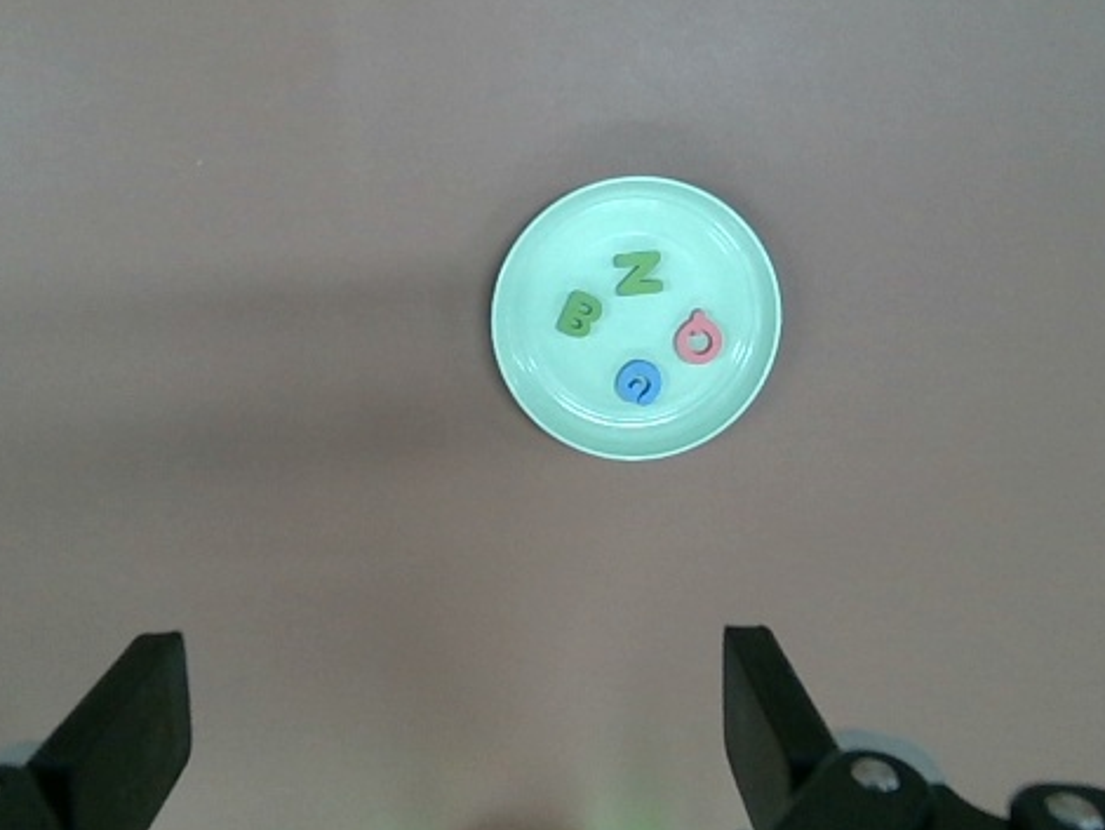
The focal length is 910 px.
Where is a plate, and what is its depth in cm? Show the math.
Pixel: (638, 297)
Endpoints: (492, 318), (779, 318)
Size in pixels = 779 - 492 = 287 px
Actual size ≈ 19.7 cm
Depth = focal length * actual size / size in pixels = 910 * 19.7 / 287 = 62.5 cm
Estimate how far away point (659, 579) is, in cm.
68.2
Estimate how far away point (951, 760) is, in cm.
70.5
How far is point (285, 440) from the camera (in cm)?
66.9
